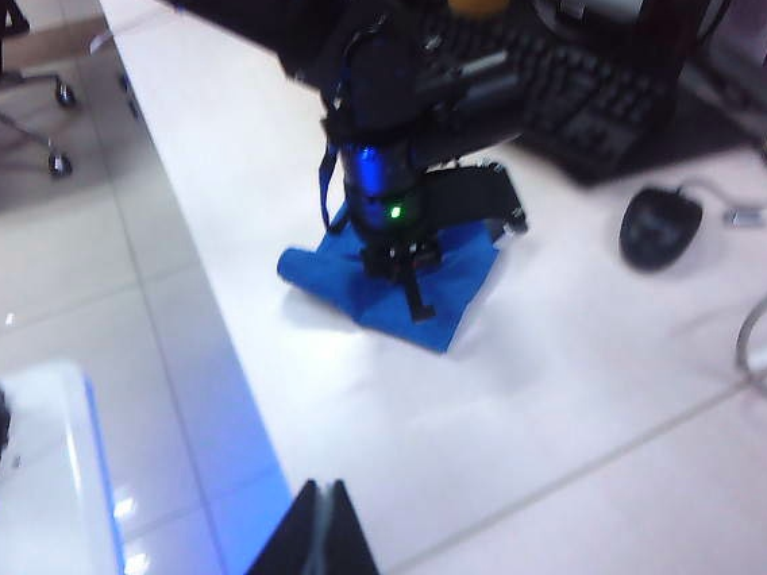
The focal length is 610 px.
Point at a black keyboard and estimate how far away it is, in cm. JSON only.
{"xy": [586, 105], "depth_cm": 64.4}
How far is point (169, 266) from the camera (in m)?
1.544
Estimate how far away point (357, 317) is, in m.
0.515
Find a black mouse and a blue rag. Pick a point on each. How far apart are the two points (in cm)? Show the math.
Black mouse: at (662, 220), depth ≈ 54.8 cm
Blue rag: at (332, 274), depth ≈ 51.7 cm
Gap in the image plane ≈ 29.5 cm
Depth gap = 54.8 - 51.7 = 3.1 cm
Straight-line distance = √(gap in the image plane² + depth gap²) = √(29.5² + 3.1²) = 29.7 cm
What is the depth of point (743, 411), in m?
0.457
